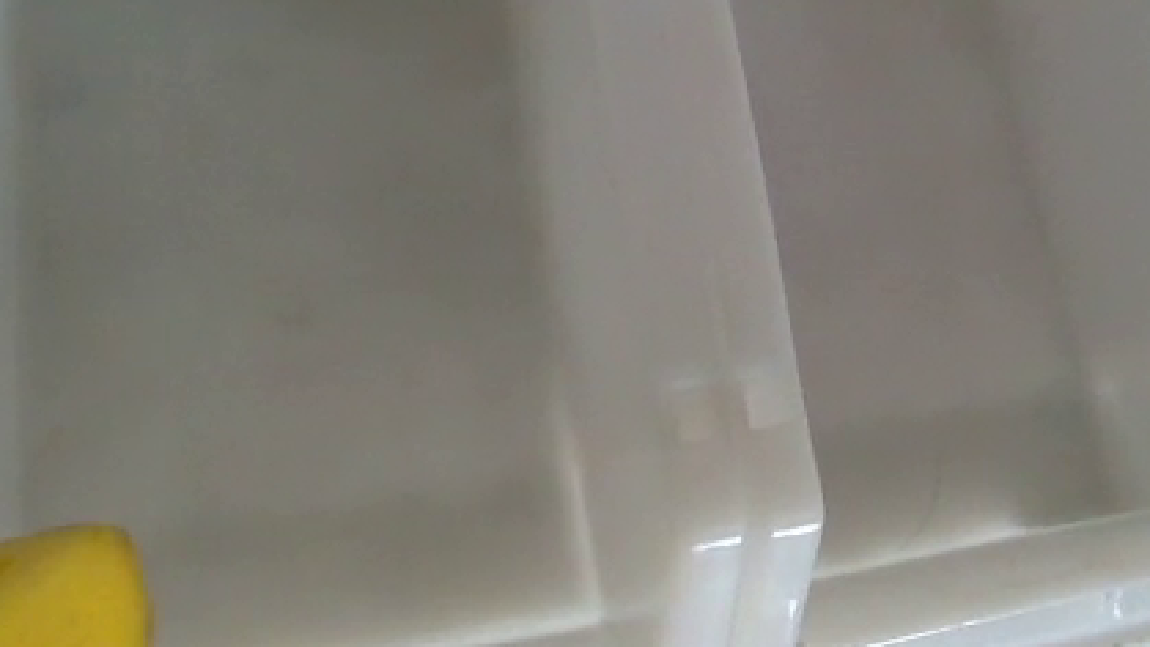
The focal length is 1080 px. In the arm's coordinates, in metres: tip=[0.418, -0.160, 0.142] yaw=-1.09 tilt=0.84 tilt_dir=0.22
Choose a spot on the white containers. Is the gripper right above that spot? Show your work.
White containers: at (747, 461)
Going straight down, the gripper lands at: (497, 583)
Gap right in the picture ≈ 0.023 m
Gap up in the picture ≈ 0.016 m
Picture right, in the arm's axes = (cos(yaw), sin(yaw)) = (cos(-1.09), sin(-1.09)) = (0.462, -0.887)
Picture up, in the arm's axes = (-sin(yaw), cos(yaw)) = (0.887, 0.462)
Move = gap right × picture right + gap up × picture up = 0.023 × (0.462, -0.887) + 0.016 × (0.887, 0.462) = (0.025, -0.013) m
Goal = tip + move = (0.418, -0.160) + (0.025, -0.013) = (0.443, -0.173) m
Distance to move = √(0.025² + (-0.013)²) = 0.028 m
Lined up (within 0.02 m)? 0.028 ≥ 0.02, so no
